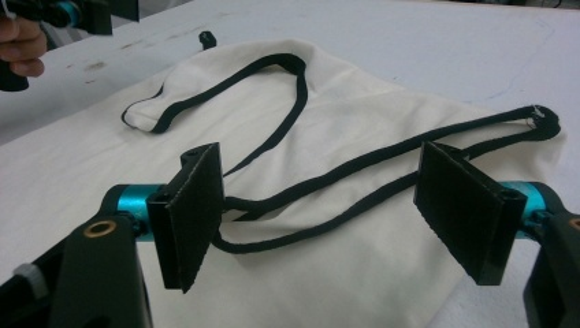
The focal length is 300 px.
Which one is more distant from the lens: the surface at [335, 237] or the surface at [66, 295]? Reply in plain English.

Measured from the camera, the farther of the surface at [335, 237] and the surface at [66, 295] is the surface at [335, 237].

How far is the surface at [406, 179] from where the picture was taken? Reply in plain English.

In this image, the depth of the surface at [406, 179] is roughly 15.4 centimeters.

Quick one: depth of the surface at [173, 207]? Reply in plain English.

Along the camera's viewing axis, the surface at [173, 207] is 6.9 centimeters out.

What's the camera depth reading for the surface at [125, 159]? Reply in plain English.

The z-distance from the camera to the surface at [125, 159] is 21.8 centimeters.

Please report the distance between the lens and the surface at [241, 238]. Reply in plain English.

The depth of the surface at [241, 238] is 14.6 centimeters.

